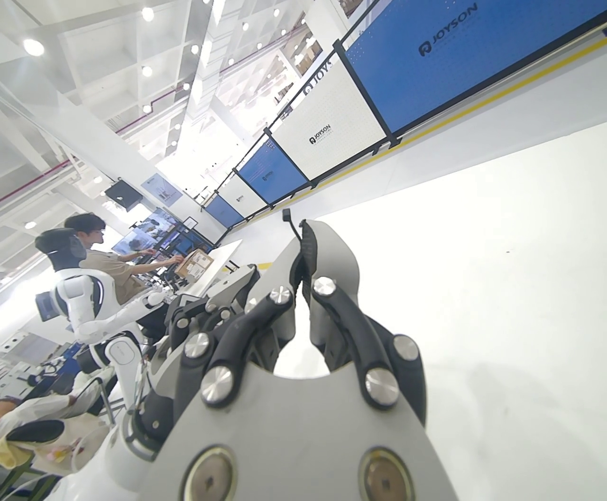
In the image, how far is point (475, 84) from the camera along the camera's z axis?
1.733 metres

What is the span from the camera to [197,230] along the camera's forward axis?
193.13 inches

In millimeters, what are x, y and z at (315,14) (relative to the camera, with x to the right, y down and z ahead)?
(267, -7362, 6991)

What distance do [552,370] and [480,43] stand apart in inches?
91.10

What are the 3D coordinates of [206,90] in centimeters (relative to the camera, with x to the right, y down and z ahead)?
(-327.5, -483.2, 692.1)

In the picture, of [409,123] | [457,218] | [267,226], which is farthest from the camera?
[267,226]

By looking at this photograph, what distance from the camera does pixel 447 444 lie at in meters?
0.197

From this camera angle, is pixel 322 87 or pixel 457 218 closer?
pixel 457 218

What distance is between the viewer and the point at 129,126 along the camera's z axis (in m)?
6.403

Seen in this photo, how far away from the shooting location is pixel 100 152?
4.362 metres

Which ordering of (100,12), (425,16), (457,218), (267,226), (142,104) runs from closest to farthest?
1. (457,218)
2. (425,16)
3. (267,226)
4. (100,12)
5. (142,104)

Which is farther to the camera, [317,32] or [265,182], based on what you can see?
[317,32]

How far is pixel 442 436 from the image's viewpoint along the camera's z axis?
20.3 cm

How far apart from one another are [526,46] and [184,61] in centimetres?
814.6

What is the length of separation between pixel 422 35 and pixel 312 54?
738.4cm

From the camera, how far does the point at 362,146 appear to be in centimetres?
250.5

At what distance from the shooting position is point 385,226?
48.1cm

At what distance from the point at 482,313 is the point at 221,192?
4.544 m

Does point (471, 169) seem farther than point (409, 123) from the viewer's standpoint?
No

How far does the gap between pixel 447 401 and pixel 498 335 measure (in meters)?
0.088

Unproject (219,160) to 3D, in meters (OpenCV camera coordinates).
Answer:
(-2.947, -2.651, 7.195)

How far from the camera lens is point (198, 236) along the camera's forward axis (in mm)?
4614

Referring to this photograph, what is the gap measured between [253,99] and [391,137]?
673.2cm
